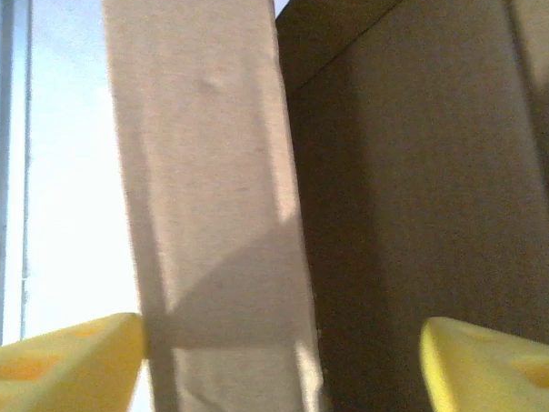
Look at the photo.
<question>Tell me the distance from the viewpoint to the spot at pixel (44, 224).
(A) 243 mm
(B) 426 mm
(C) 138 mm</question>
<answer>A</answer>
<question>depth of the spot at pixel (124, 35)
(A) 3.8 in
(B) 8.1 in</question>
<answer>A</answer>
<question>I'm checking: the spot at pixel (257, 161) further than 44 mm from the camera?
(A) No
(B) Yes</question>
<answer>B</answer>
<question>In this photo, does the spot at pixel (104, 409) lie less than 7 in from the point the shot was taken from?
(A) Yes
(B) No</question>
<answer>A</answer>
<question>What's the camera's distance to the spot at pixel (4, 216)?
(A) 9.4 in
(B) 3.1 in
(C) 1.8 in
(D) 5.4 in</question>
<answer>A</answer>
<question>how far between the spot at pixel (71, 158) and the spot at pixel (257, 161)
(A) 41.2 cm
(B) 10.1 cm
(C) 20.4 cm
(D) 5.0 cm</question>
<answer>C</answer>
